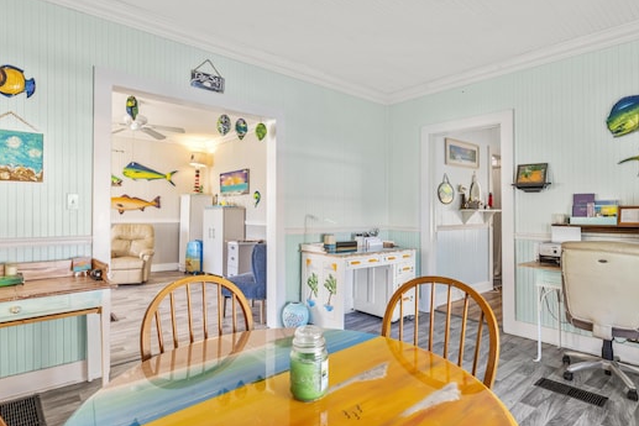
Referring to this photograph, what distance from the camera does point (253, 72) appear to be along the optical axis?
12.5 ft

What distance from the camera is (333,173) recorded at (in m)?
4.48

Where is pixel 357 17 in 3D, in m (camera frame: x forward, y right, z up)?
(3.11, 0.31, 1.59)

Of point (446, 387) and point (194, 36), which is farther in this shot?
point (194, 36)

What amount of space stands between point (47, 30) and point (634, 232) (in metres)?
4.72

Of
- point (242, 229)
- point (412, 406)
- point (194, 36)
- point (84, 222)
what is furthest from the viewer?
point (242, 229)

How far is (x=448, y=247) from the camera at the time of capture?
513cm

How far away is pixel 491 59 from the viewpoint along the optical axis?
3.86m

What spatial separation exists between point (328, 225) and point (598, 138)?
107 inches

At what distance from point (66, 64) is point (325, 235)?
2739 mm

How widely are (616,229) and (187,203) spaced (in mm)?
6922

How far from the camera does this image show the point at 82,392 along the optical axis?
2637mm

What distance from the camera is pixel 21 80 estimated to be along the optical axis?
2.60 metres

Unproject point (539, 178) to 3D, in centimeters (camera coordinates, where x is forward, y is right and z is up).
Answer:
(360, 210, 33)

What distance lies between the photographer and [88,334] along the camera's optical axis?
2.80 meters

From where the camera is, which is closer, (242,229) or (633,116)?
(633,116)

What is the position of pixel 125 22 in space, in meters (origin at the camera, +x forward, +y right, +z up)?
(3.00, -1.51, 1.48)

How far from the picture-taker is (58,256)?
2734 millimetres

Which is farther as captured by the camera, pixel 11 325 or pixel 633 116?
pixel 633 116

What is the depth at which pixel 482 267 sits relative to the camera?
575cm

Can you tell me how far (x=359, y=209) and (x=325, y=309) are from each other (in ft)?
4.75

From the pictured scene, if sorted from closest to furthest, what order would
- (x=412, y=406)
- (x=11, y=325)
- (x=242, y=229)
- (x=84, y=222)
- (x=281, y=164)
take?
(x=412, y=406)
(x=11, y=325)
(x=84, y=222)
(x=281, y=164)
(x=242, y=229)

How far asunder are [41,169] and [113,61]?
0.98 meters
